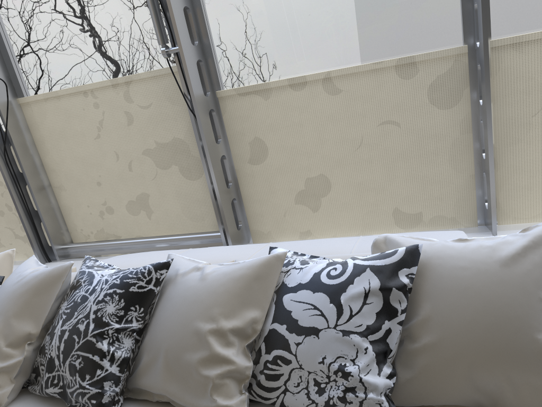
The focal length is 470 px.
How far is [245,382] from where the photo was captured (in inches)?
55.5

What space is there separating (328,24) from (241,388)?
79.7 inches

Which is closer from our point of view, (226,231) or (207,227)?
(226,231)

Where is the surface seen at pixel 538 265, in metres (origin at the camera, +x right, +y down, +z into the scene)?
(0.76, 0.18, 1.33)

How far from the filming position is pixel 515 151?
2.58m

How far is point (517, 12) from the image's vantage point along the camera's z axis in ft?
7.82

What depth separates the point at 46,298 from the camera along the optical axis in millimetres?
1780

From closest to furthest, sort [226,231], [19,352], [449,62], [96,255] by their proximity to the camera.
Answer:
[19,352] < [449,62] < [226,231] < [96,255]

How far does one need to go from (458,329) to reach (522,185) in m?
1.66

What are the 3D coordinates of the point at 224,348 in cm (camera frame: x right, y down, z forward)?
(-14, 45, 145)

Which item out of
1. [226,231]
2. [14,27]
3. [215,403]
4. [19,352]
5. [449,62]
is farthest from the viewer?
[14,27]

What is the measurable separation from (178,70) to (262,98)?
514 millimetres

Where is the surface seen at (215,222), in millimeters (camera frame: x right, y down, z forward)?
(-386, 134, 3244)

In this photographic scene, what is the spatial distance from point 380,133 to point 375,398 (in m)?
1.78

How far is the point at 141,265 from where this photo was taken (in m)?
2.21

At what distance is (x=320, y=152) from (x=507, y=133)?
3.40ft

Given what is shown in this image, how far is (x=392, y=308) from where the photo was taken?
1379mm

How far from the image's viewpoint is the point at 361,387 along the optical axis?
126cm

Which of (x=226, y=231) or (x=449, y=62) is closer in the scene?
(x=449, y=62)

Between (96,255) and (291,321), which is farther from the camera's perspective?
(96,255)

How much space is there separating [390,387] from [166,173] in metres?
2.28

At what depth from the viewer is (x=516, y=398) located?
1.25 m

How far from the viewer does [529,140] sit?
2538mm
